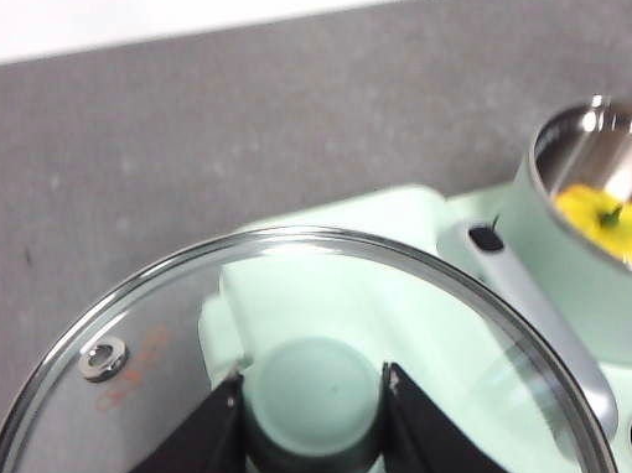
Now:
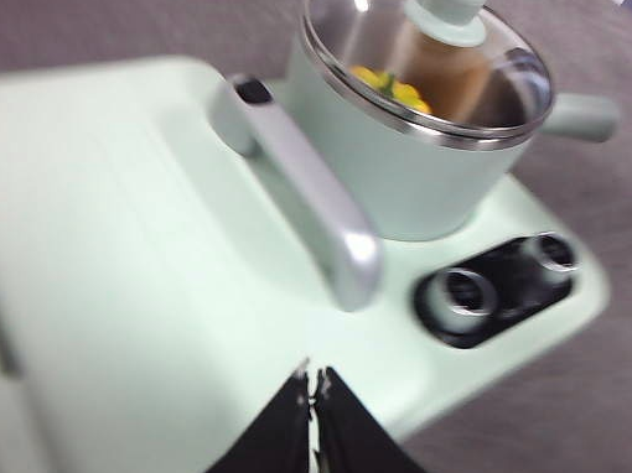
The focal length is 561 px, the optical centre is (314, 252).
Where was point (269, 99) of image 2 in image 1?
[502, 247]
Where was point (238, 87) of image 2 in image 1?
[472, 231]
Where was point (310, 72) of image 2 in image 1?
[538, 214]
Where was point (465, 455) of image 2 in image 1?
out of view
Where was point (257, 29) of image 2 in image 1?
[461, 118]
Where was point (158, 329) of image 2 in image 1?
hidden
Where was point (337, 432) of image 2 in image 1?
on the gripper
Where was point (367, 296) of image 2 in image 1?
hidden
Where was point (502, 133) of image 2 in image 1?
out of view
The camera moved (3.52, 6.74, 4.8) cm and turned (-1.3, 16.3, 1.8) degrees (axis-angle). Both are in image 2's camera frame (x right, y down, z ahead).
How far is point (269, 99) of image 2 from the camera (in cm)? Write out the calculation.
Match in image 1: (502, 247)
Lens distortion: small
Corrected for the turn = (502, 247) rotated by (1.3, -16.3, -1.8) degrees = (335, 232)
Parallax in y = 232 - 99 = 133 px
Pixels from centre = 232 - 252 = -20 px
Depth = (focal length * move down - pixels from centre * move ahead) / parallax = (561 * 6.74 - (-20) * 4.8) / 133 = (3781.14 - (-96)) / 133 = 3877.14 / 133 = 29.2 cm
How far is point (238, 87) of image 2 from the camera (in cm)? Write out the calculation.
Match in image 1: (472, 231)
Lens distortion: small
Corrected for the turn = (472, 231) rotated by (1.3, -16.3, -1.8) degrees = (308, 217)
Parallax in y = 217 - 87 = 130 px
Pixels from centre = 217 - 252 = -35 px
Depth = (focal length * move down - pixels from centre * move ahead) / parallax = (561 * 6.74 - (-35) * 4.8) / 130 = (3781.14 - (-168)) / 130 = 3949.14 / 130 = 30.4 cm
